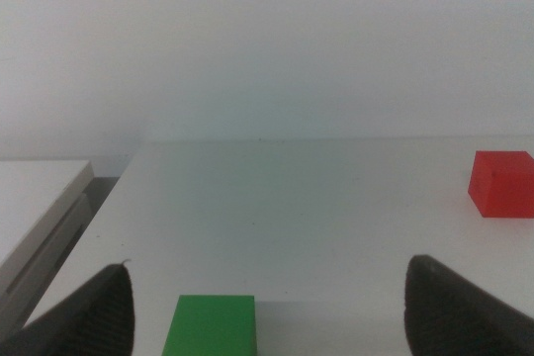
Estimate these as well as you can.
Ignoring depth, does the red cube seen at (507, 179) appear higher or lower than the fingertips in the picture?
Higher
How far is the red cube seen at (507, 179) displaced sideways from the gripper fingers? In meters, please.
Right 0.240 meters
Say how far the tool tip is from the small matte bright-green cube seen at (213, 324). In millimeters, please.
170 millimeters
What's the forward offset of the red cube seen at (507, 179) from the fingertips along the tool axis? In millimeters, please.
299 millimeters
